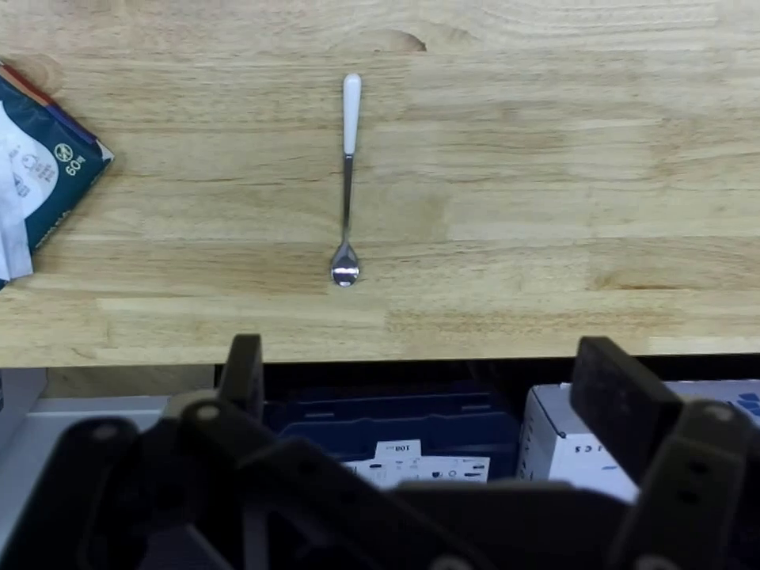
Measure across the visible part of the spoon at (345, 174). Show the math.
Real span ≈ 17.2 cm
Opposite edges: (344, 286), (347, 75)
Span in pixels = √((347 − 344)² + (286 − 75)²) = 211 px
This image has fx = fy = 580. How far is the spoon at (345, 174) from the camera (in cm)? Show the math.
Depth = focal length × real span ÷ span in pixels = 580 × 17.2 ÷ 211 = 47.3 cm
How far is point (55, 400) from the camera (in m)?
1.366
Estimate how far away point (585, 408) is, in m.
0.154
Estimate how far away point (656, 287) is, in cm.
53.4
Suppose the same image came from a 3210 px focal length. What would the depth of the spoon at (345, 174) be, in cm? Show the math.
Depth = focal length × real span ÷ span in pixels = 3210 × 17.2 ÷ 211 = 261.7 cm
